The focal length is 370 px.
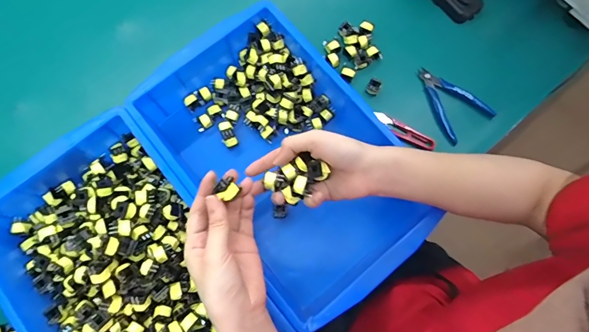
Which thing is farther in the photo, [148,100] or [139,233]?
[148,100]

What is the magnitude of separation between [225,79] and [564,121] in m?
1.16

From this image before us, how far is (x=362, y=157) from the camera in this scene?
0.37 metres

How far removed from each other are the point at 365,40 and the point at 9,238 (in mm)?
538

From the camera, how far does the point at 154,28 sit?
1.05m

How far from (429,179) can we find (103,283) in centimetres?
36.1

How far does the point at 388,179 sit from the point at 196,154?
275mm

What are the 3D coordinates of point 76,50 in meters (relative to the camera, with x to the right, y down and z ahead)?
(-0.609, -0.323, 1.043)

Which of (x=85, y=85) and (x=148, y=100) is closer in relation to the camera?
(x=148, y=100)

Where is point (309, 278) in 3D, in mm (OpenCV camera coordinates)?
(19, 147, 489)

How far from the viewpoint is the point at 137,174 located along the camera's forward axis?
49.4 centimetres

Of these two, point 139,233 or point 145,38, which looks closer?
point 139,233

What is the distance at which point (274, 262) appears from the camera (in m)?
0.49

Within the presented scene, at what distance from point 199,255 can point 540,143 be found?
1.35 metres

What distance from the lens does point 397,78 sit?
0.56m

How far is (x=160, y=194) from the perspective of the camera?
1.470ft

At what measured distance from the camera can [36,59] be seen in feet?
3.32

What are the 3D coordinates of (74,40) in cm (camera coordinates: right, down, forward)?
(-60.6, -34.7, 103.2)

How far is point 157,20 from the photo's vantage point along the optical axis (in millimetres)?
1045

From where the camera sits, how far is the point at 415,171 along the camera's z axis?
1.263 feet

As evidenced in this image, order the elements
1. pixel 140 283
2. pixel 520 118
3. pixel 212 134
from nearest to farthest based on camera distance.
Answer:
pixel 140 283 < pixel 212 134 < pixel 520 118

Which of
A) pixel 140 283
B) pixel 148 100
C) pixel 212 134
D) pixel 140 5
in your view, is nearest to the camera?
pixel 140 283

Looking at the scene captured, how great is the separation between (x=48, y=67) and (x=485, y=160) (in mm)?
1116
